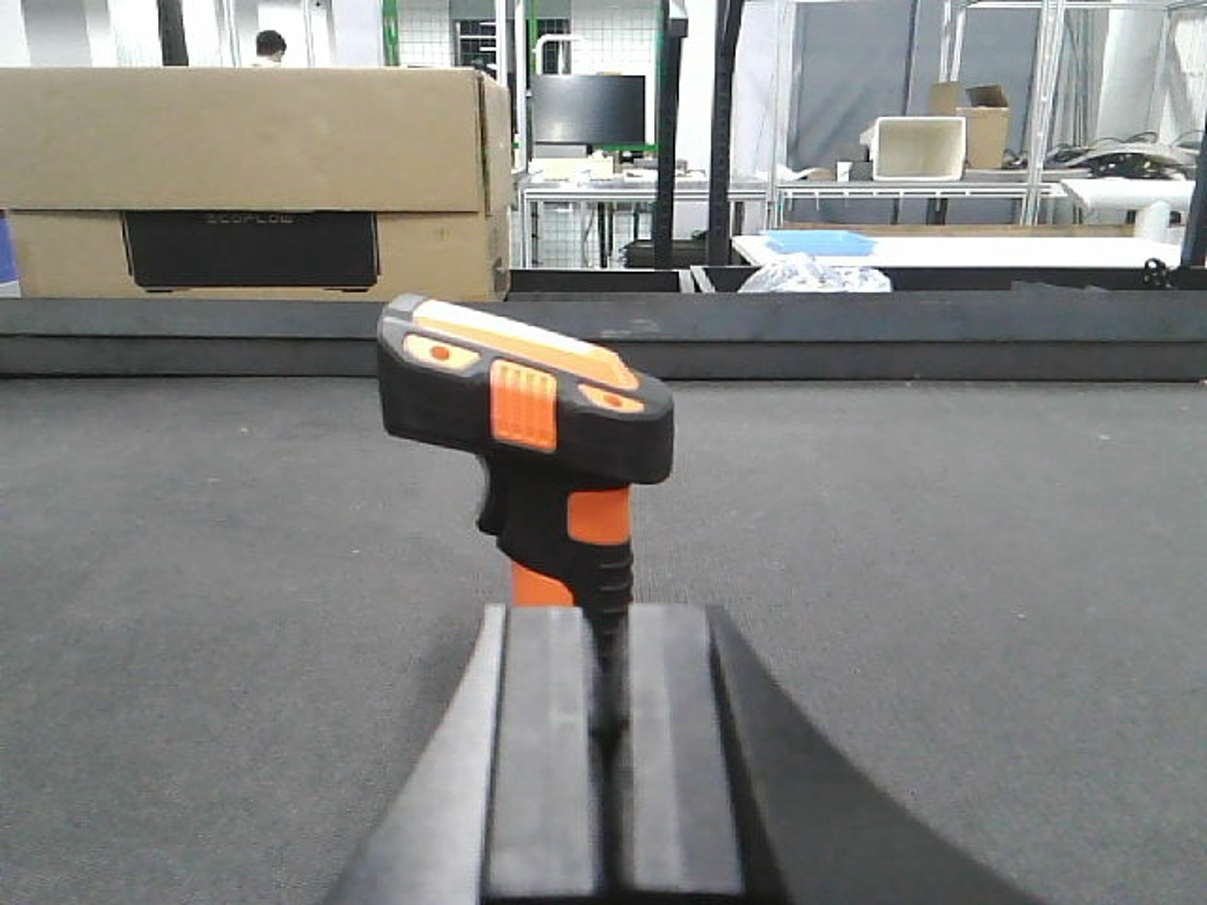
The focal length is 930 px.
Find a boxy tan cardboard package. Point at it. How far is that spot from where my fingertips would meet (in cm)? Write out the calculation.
Where the fingertips would meet: at (604, 657), depth ~ 12.0 cm
Boxy tan cardboard package: at (400, 146), depth ~ 90.2 cm
Ahead = object depth - fingertip depth = 90.2 - 12.0 = 78.2 cm
Right of the fingertips ~ -19.5 cm
Down from the fingertips ~ -29.8 cm
Distance = sqrt(ahead**2 + right**2 + down**2) = sqrt(78.2**2 + (-19.5)**2 + (-29.8)**2) = 85.9 cm
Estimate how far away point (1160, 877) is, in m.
0.32
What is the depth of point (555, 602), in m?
0.34
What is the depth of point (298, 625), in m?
0.48
